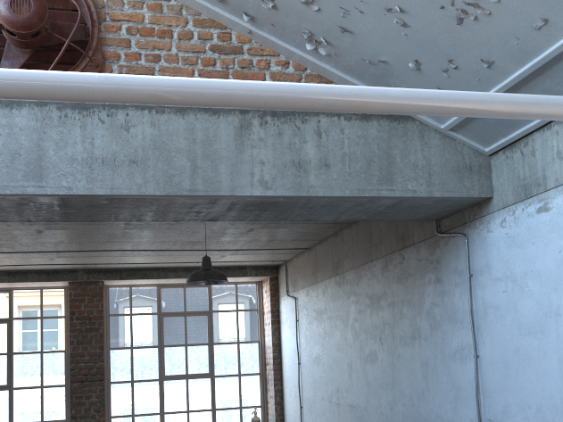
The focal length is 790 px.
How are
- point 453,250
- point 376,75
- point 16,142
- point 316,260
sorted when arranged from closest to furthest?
1. point 16,142
2. point 376,75
3. point 453,250
4. point 316,260

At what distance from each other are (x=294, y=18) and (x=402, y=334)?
3.92 m

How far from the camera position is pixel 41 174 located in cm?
565

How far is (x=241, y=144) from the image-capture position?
600 cm

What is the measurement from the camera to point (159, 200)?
19.6 feet

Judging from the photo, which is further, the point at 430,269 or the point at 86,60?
the point at 430,269

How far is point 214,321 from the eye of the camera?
14.8 m

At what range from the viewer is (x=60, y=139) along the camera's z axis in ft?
18.8

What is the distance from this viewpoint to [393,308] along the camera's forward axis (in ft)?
28.3

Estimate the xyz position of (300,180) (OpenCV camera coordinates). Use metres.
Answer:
(0.14, -0.23, 6.05)

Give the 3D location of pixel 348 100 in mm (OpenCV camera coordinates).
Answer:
(234, -384, 2769)

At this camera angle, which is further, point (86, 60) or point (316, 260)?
point (316, 260)

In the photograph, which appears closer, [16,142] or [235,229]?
[16,142]

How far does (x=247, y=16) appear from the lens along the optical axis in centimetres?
598

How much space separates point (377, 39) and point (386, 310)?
4.05 m

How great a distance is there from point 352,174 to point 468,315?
68.6 inches

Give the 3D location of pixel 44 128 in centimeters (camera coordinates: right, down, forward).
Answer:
(-165, -57, 572)

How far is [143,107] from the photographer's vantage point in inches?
232

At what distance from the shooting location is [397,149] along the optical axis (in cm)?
627

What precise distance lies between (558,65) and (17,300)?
11483 mm

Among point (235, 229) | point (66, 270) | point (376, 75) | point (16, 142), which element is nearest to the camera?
point (16, 142)

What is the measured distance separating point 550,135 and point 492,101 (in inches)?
114

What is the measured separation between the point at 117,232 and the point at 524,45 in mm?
6462
